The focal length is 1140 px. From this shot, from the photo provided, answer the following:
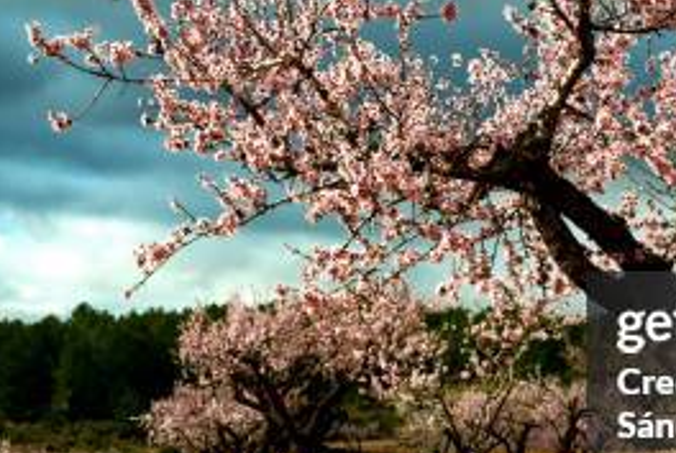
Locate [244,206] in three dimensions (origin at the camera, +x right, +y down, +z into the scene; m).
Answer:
(-0.87, -0.20, 10.86)

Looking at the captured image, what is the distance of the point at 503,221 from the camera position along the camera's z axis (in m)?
12.0

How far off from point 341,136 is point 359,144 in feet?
0.64

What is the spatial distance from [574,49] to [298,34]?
2660 millimetres

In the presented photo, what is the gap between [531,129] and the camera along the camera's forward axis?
10705 millimetres

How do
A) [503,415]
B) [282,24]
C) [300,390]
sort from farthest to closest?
[503,415] > [300,390] > [282,24]

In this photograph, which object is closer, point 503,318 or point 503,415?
point 503,318

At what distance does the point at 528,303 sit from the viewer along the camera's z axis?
54.6ft

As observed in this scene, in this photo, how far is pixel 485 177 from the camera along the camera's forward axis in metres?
10.7

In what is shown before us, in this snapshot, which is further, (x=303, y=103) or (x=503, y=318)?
(x=503, y=318)

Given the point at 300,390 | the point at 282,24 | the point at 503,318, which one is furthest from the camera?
the point at 300,390

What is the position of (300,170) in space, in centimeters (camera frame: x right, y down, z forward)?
(-34, -53, 1073)

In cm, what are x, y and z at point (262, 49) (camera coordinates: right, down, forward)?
(-68, -161, 1050)

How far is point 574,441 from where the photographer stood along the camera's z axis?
5813 cm

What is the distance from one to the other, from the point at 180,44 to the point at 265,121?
3.46 ft

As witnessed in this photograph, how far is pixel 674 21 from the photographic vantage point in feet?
32.4

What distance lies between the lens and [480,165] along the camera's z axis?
35.0 feet

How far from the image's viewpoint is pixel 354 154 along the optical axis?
33.4 feet

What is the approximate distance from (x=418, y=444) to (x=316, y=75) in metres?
64.6

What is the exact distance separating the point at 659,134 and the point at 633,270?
6.42 ft

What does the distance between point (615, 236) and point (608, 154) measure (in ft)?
5.99

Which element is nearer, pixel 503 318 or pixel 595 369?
pixel 503 318

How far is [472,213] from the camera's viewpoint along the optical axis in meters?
11.5
